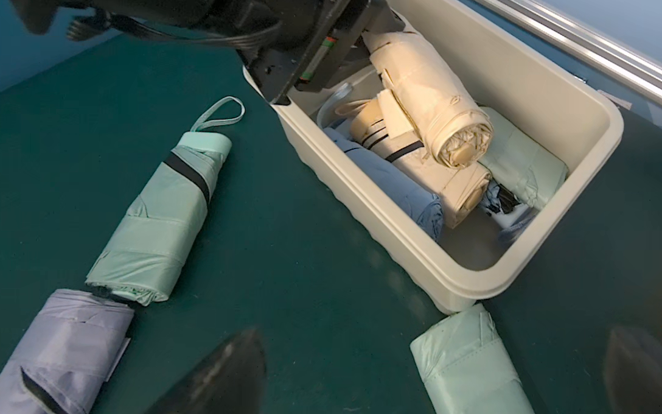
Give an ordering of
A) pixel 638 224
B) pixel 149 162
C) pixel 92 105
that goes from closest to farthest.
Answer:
pixel 638 224, pixel 149 162, pixel 92 105

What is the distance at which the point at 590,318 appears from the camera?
0.372 meters

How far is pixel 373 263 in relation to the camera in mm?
431

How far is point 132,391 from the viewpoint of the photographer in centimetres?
41.1

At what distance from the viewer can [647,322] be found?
1.185 feet

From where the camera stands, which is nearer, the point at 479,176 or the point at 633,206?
the point at 479,176

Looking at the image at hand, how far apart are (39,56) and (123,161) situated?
0.210 m

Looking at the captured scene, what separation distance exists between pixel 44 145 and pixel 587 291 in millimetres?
621

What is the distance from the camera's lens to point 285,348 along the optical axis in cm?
40.7

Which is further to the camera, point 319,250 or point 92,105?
point 92,105

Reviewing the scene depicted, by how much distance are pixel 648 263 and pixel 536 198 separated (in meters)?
0.158

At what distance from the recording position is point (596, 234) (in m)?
0.408

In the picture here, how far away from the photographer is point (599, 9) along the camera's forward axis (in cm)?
41.6

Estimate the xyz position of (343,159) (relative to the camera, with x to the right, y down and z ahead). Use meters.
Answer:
(0.012, -0.036, 0.327)

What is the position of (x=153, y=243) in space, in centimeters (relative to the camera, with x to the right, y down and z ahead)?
(-15.4, 2.5, 43.6)

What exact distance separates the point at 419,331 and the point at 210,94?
386 mm

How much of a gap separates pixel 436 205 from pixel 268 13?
0.222m

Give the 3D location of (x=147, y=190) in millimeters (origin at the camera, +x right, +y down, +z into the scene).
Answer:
(-174, -21, 467)

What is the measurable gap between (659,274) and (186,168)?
50.8 centimetres

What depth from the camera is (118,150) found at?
54.1 centimetres

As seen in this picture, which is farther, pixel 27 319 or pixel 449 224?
pixel 27 319

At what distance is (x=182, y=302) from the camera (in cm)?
44.1

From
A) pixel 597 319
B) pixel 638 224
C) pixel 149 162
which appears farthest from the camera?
pixel 149 162
